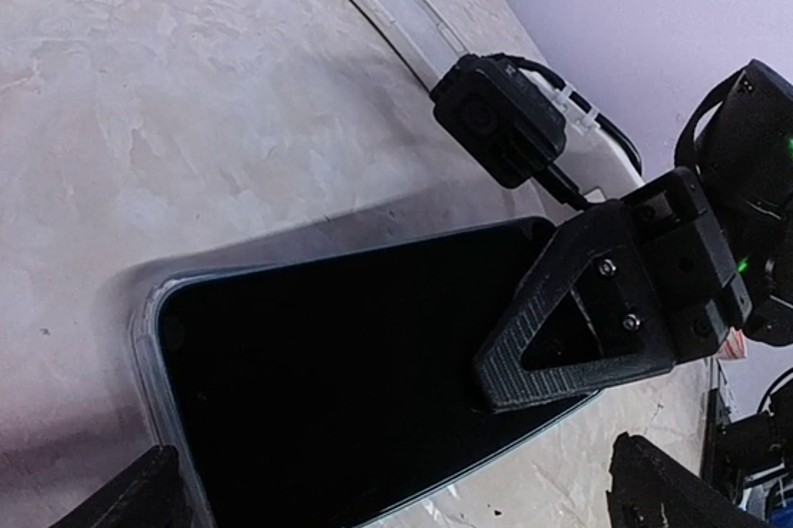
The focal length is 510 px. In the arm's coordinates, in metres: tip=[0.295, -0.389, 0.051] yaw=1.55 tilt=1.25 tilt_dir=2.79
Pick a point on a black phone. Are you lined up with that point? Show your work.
Black phone: at (329, 404)
Spot straight below the gripper: (324, 487)
Offset right in the image ≈ -0.001 m
Offset up in the image ≈ 0.020 m
Image right, in the arm's axes = (cos(yaw), sin(yaw)) = (cos(1.55), sin(1.55)) = (0.021, 1.000)
Image up, in the arm's axes = (-sin(yaw), cos(yaw)) = (-1.000, 0.021)
Move = offset right × image right + offset up × image up = -0.001 × (0.021, 1.000) + 0.020 × (-1.000, 0.021) = (-0.020, -0.001) m
New position = tip + move = (0.295, -0.389) + (-0.020, -0.001) = (0.275, -0.390) m
Length of the move = √((-0.020)² + (-0.001)²) = 0.02002 m
Lined up (within 0.02 m)? 0.02002 ≥ 0.02, so no
